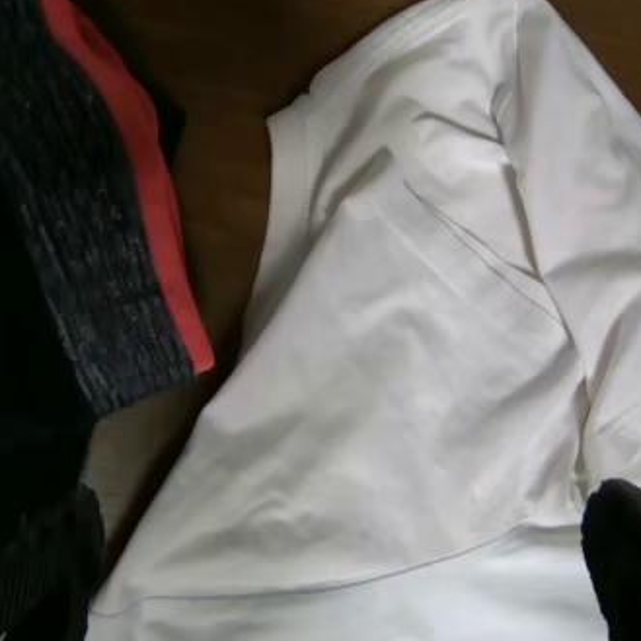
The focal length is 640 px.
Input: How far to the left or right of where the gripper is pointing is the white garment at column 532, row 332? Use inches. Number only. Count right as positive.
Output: 3.7
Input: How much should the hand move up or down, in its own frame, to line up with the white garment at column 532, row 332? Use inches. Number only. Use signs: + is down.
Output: 3.4
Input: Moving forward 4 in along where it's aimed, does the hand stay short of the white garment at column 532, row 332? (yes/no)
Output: yes
